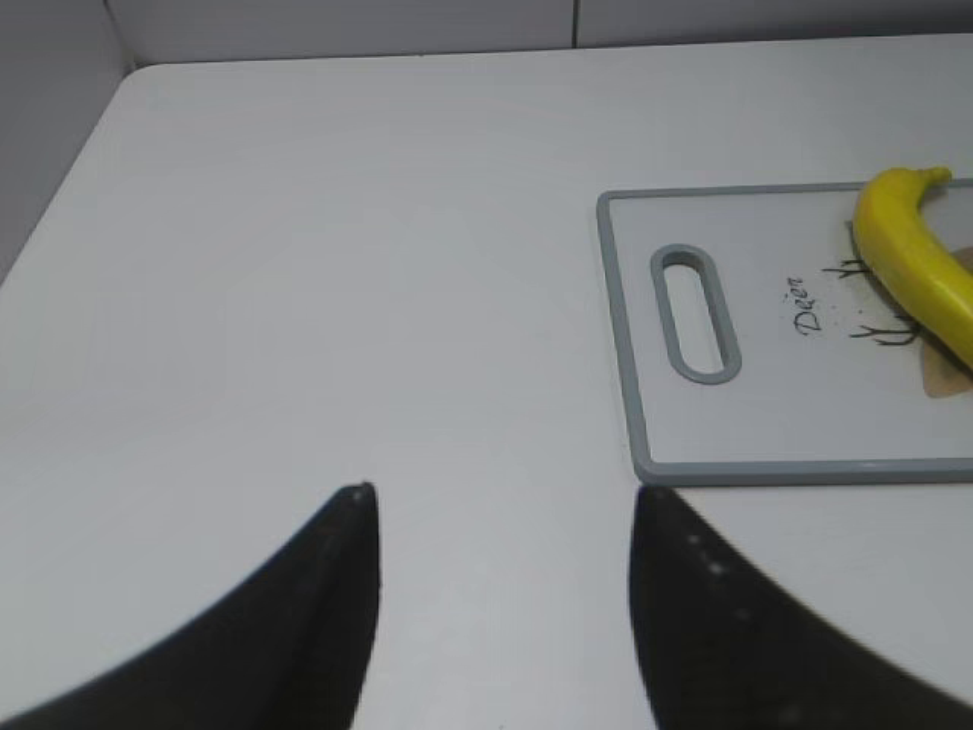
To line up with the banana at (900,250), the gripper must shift right.
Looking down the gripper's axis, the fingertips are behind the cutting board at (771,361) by 28.8 cm.
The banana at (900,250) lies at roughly 43.0 cm from the camera.
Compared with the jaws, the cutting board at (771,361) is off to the right.
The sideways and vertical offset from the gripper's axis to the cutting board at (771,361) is 15.3 cm right and 8.4 cm down.
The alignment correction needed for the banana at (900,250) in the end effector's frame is 23.0 cm right and 2.9 cm down.
